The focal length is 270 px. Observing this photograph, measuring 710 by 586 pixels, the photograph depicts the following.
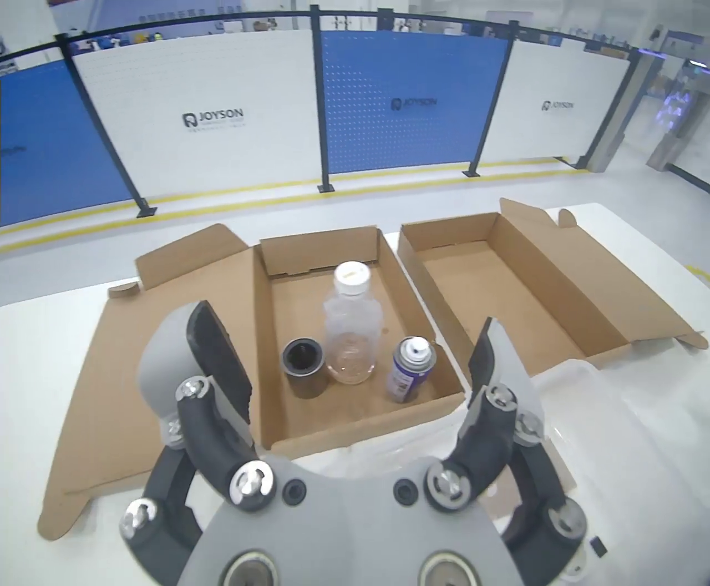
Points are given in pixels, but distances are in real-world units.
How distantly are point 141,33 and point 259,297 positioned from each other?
7.107ft

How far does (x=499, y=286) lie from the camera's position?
47.5 centimetres

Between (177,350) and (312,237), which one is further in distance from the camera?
(312,237)

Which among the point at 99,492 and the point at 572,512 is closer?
the point at 572,512

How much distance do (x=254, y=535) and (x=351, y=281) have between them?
18.7 cm

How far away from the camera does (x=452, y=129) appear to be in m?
2.268

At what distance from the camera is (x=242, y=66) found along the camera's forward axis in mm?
1628

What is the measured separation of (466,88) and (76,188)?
3.135 metres

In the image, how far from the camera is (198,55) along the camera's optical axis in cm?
152.8

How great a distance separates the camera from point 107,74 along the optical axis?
1457 millimetres

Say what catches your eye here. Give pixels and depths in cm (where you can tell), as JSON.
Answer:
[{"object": "upright clear bottle", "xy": [350, 327]}, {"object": "black cylinder", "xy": [303, 365], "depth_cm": 31.8}, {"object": "blue spray can", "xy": [410, 369], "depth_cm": 27.1}]

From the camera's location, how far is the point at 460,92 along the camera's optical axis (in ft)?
6.716

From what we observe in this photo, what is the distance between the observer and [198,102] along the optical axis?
1708mm

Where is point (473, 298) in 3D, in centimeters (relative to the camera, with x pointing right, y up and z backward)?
(21.3, 0.9, -45.5)

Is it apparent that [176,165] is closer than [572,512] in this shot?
No

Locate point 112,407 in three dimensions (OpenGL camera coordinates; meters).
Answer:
(-0.295, -0.128, -0.312)

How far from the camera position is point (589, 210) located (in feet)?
2.147

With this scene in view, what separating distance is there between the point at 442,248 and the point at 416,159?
2298 millimetres
